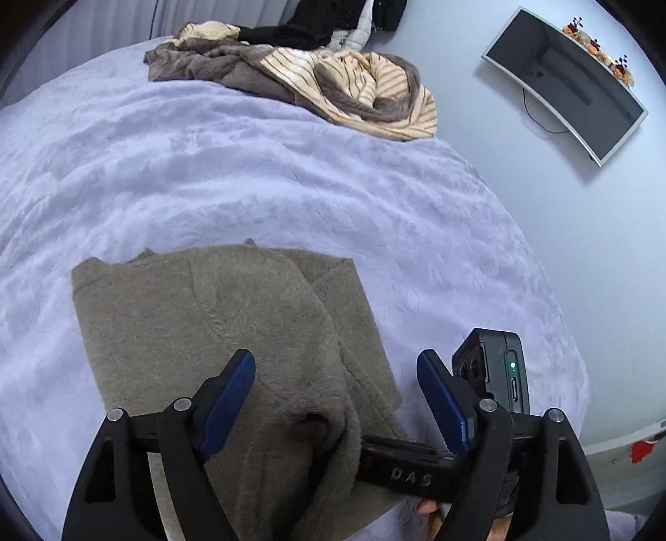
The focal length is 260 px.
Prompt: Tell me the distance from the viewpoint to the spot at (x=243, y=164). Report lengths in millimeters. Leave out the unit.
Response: 270

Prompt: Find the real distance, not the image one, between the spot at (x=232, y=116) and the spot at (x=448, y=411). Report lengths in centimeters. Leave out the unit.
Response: 43.7

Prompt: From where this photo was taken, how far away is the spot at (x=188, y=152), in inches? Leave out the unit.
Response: 9.7

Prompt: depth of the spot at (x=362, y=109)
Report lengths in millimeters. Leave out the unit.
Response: 400

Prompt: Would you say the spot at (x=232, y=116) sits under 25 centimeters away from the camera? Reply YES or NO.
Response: NO.

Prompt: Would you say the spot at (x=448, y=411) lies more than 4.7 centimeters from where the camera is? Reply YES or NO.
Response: YES.

